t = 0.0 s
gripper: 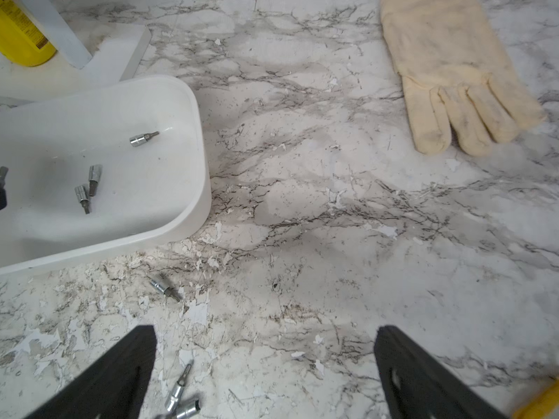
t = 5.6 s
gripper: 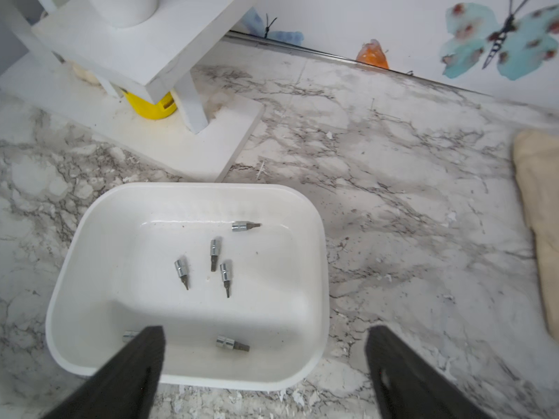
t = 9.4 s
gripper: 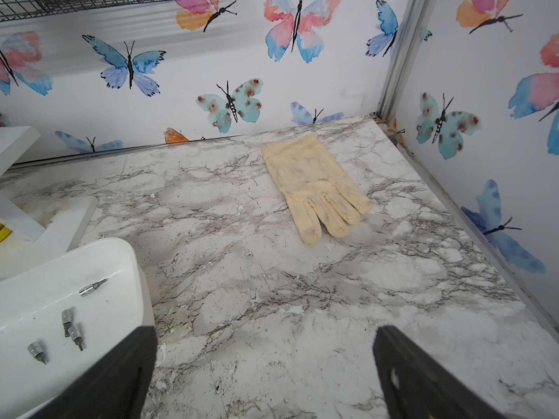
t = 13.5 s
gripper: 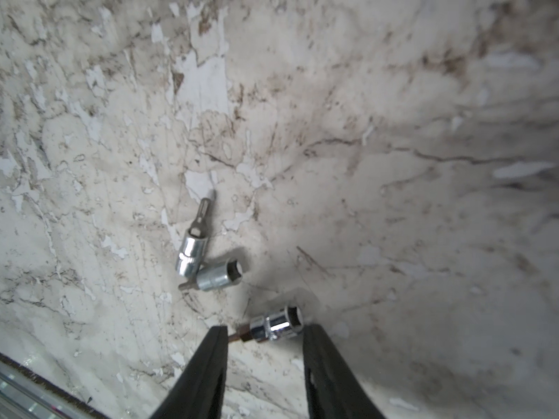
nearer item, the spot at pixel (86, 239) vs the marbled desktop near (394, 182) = the marbled desktop near (394, 182)
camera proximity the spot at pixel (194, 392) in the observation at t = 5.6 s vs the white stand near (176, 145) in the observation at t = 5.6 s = the spot at pixel (194, 392) in the observation at t = 5.6 s
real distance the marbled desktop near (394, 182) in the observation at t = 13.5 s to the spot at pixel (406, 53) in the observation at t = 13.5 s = 3.3 cm
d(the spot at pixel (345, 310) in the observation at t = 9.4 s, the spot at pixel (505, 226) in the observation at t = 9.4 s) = 29.9 cm
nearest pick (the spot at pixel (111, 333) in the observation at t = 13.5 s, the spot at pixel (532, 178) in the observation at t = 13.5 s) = the spot at pixel (532, 178) in the observation at t = 13.5 s
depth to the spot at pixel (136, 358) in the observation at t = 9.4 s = 8.1 cm
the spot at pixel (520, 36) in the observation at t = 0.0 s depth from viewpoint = 33.1 cm
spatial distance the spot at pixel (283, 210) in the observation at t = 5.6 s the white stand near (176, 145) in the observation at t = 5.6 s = 17.8 cm
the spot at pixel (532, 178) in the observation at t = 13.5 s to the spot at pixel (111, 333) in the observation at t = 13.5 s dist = 20.5 cm
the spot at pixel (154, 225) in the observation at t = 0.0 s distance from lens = 24.6 cm
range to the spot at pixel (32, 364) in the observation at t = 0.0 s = 20.3 cm
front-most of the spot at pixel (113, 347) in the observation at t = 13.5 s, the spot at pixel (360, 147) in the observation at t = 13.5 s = the spot at pixel (360, 147) in the observation at t = 13.5 s
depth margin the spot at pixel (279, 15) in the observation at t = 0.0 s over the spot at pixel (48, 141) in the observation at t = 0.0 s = 10.8 cm
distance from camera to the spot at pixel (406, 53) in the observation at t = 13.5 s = 6.8 cm
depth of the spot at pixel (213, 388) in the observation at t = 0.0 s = 20.3 cm
